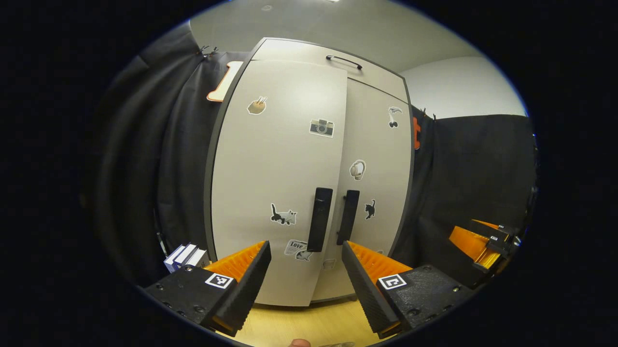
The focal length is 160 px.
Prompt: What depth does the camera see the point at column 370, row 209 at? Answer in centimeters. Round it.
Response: 32 centimeters

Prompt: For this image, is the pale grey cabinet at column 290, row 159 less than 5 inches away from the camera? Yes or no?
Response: No

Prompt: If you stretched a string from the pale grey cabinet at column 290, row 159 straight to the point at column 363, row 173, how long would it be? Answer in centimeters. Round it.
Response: 16 centimeters

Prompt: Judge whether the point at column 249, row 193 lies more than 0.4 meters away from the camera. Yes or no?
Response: No

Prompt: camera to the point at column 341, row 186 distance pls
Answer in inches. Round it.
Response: 12 inches

